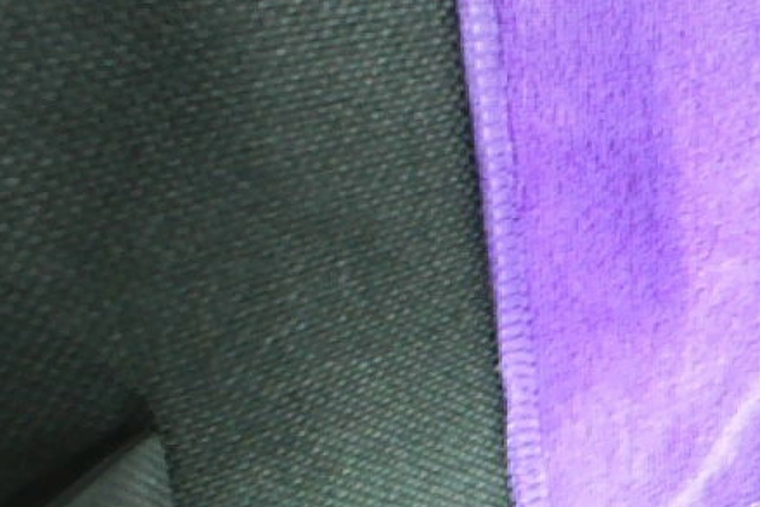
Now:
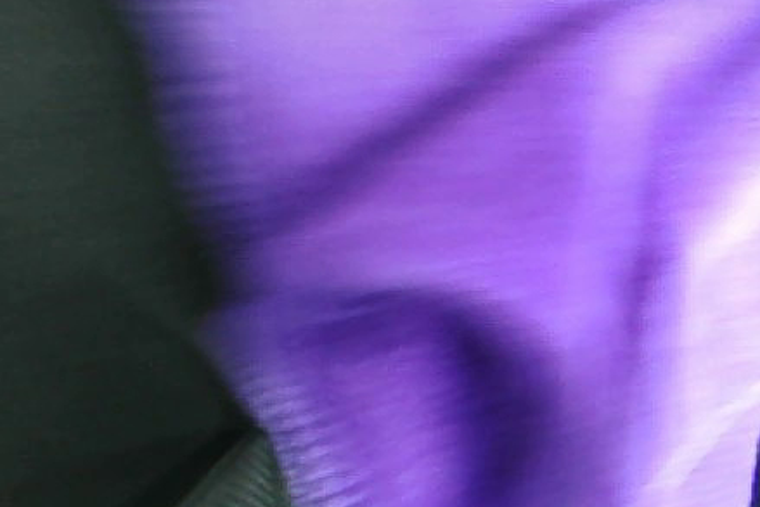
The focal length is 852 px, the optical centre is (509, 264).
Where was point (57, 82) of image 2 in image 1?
out of view
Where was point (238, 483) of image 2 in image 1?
on the gripper
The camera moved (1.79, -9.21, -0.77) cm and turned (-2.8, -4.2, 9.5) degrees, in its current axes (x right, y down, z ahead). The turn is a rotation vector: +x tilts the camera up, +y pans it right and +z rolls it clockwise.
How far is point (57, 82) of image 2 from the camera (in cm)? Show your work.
In image 1: out of view, so can't triangulate
Depth by eye: about 9.5 cm
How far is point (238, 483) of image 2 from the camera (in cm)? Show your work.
In image 1: it moves with the camera, so can't triangulate
Depth by eye: about 10.5 cm
